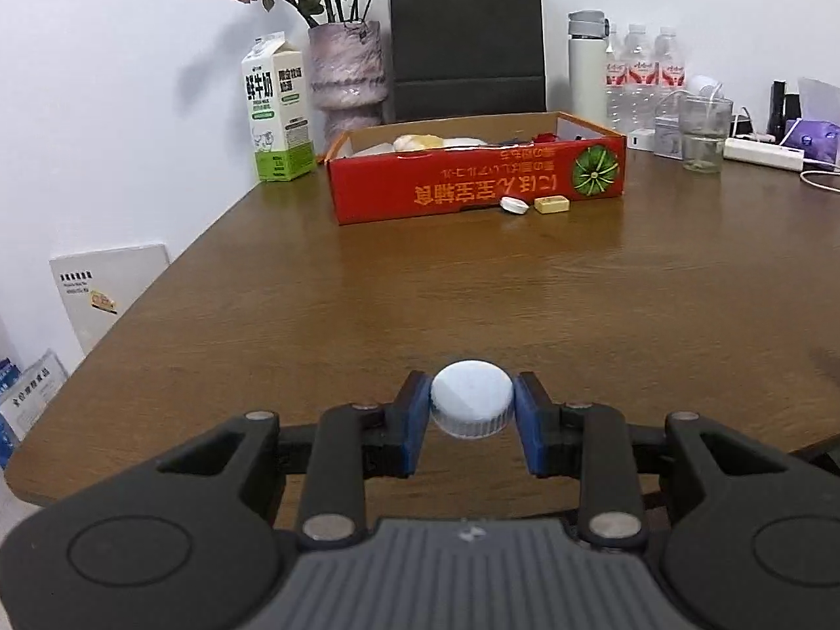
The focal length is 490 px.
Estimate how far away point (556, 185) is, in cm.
52.8
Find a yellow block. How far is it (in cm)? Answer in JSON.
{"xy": [550, 204], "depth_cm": 50.3}
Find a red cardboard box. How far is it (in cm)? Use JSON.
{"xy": [480, 182], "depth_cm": 51.1}
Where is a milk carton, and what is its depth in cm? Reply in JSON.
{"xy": [278, 113], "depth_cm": 67.2}
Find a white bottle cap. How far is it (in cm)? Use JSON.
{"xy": [471, 405], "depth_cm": 13.8}
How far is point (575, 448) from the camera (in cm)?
9.9
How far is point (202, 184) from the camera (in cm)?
91.6
